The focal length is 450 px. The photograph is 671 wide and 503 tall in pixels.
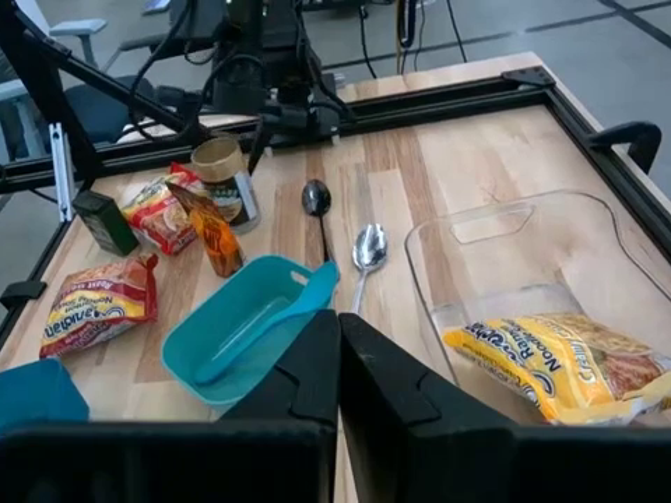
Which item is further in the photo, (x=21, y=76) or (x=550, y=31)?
(x=550, y=31)

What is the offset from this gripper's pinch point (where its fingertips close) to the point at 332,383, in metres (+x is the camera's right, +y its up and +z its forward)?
(-0.002, -0.001, -0.041)

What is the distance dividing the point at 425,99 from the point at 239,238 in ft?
1.26

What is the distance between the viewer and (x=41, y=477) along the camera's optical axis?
0.03m

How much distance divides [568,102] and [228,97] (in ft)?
1.57

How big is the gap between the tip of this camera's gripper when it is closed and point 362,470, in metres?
0.03

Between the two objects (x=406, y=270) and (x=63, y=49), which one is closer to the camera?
(x=406, y=270)

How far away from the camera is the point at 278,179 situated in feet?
2.17

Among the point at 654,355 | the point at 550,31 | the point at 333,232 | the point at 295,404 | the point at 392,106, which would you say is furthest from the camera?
the point at 550,31

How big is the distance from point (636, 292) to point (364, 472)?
0.46 m

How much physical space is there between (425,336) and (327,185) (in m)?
0.28

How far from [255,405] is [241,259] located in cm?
48.0

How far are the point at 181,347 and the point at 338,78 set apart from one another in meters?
0.61

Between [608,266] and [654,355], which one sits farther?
[608,266]

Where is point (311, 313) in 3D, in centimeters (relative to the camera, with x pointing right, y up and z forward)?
(-2.3, -5.7, 41.5)

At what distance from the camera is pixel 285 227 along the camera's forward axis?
0.58 meters

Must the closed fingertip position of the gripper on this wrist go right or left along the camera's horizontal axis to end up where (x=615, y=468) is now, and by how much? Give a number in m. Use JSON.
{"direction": "right", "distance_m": 0.021}

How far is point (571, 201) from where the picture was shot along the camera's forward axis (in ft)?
1.78

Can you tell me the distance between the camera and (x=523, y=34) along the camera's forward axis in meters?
2.83

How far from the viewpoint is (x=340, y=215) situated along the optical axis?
584mm

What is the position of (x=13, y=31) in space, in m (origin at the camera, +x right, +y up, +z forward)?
(-0.431, 0.295, 0.566)

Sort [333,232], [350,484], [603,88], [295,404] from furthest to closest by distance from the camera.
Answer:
1. [603,88]
2. [333,232]
3. [350,484]
4. [295,404]

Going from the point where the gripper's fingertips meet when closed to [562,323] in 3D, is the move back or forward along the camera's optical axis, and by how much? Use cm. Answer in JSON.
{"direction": "forward", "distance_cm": 25.3}

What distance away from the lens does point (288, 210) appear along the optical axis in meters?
0.61

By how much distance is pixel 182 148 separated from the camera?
731 millimetres

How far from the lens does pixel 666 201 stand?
0.52m

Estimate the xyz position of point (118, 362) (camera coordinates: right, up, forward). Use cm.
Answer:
(-23.2, -11.9, 46.3)
